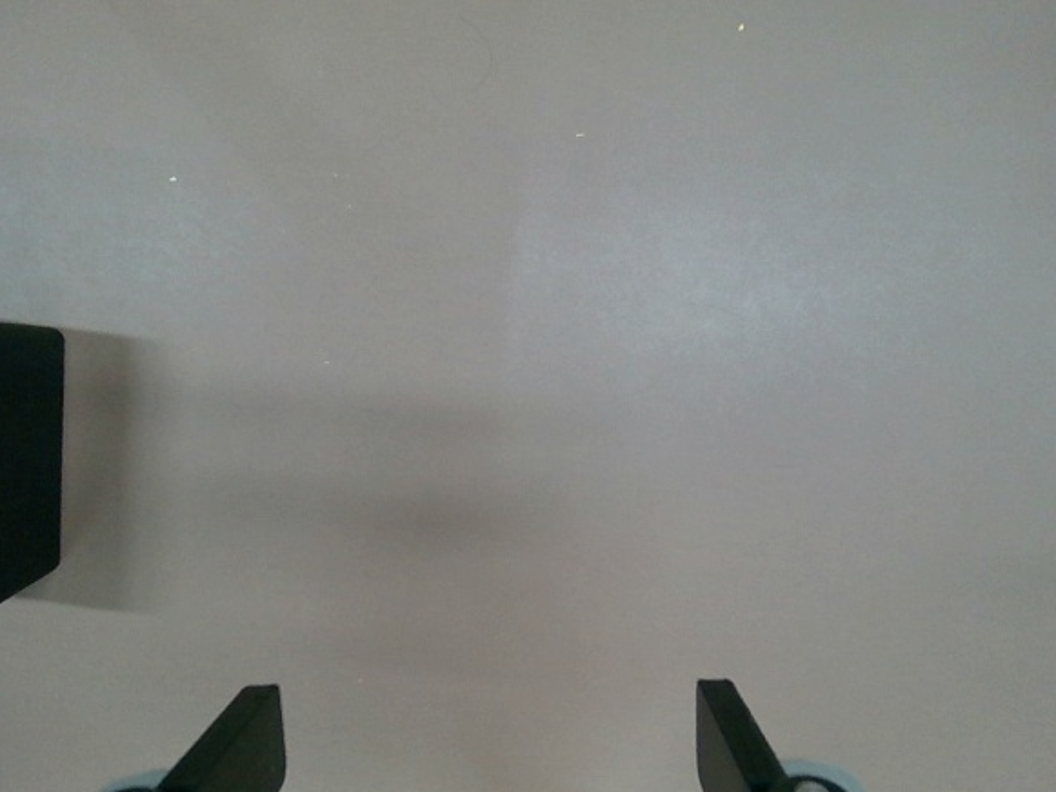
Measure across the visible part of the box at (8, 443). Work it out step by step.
Actual size ≈ 22.6 cm
Endpoints: (8, 324), (8, 598)
Size in pixels = 598 − 324 = 274 px
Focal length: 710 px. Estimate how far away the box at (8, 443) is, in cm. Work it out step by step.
Distance = focal length × actual size / size in pixels = 710 × 22.6 / 274 = 58.6 cm
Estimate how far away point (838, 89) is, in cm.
54.8
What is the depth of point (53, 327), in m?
0.609
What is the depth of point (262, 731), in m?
0.139
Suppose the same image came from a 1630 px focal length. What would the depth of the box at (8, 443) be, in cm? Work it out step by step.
Distance = focal length × actual size / size in pixels = 1630 × 22.6 / 274 = 134.4 cm
